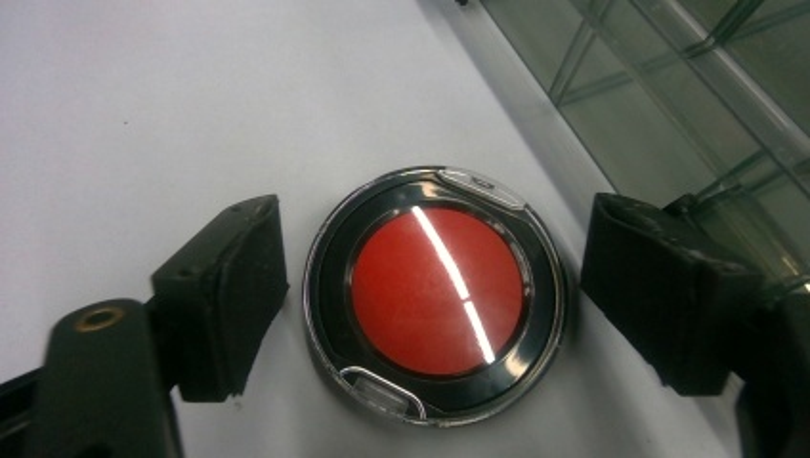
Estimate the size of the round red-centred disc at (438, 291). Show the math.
Physical size ≈ 3.7 cm
Edges: (352, 291), (522, 291)
Size in the image = 522 - 352 = 170 px
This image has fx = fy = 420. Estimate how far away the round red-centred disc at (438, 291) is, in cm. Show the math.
Distance from the camera = focal length * physical size / size in the image = 420 * 3.7 / 170 = 9.1 cm
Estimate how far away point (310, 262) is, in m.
0.093
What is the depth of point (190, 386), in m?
0.063
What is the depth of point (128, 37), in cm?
13.7
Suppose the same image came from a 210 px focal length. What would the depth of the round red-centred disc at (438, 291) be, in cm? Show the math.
Distance from the camera = focal length * physical size / size in the image = 210 * 3.7 / 170 = 4.6 cm
